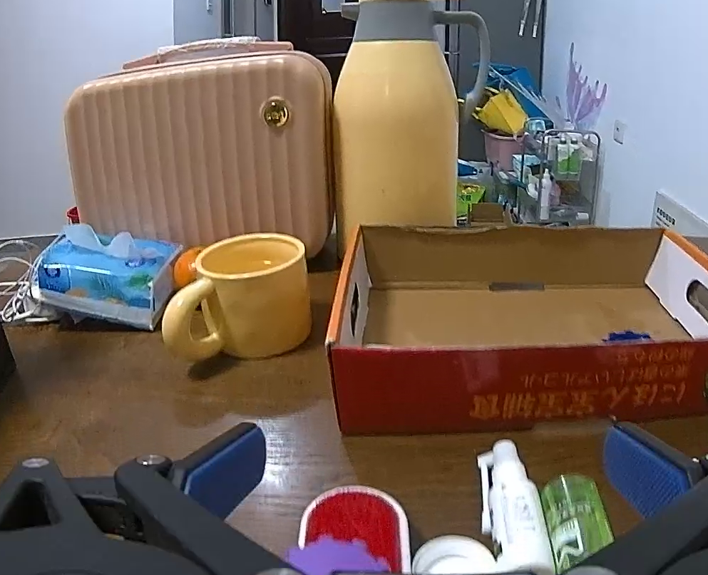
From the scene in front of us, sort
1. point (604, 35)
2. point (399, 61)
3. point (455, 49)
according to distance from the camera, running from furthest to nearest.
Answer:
point (455, 49) → point (604, 35) → point (399, 61)

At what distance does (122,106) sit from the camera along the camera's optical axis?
516 mm

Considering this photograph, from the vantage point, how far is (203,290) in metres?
0.412

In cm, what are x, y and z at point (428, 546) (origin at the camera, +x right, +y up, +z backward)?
(3.4, -13.0, -24.3)

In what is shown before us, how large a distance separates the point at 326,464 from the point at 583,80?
2.320 metres

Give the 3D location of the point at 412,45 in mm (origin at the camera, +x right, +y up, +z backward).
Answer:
(54, 251, -510)

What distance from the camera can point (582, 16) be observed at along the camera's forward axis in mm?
2050

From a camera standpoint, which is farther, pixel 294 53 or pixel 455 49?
pixel 455 49

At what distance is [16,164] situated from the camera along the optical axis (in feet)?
9.151

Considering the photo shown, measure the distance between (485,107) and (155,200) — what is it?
244.3 centimetres

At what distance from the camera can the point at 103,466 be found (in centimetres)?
32.8

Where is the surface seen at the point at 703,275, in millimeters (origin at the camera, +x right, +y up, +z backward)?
(318, 13, -413)

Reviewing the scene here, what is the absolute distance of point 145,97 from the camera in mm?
513

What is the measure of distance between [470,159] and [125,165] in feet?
9.068

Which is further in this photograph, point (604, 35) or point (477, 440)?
point (604, 35)

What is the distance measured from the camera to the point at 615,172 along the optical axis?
1.828m

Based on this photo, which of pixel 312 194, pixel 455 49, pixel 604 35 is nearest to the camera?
pixel 312 194

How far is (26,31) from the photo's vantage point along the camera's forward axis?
243.4 cm

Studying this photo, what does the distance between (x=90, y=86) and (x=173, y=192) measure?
15.9 centimetres

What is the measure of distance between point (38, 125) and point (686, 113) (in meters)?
3.221

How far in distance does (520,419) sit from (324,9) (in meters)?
4.768

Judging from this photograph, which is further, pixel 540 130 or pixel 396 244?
pixel 540 130

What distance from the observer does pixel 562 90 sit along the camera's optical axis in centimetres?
242.9
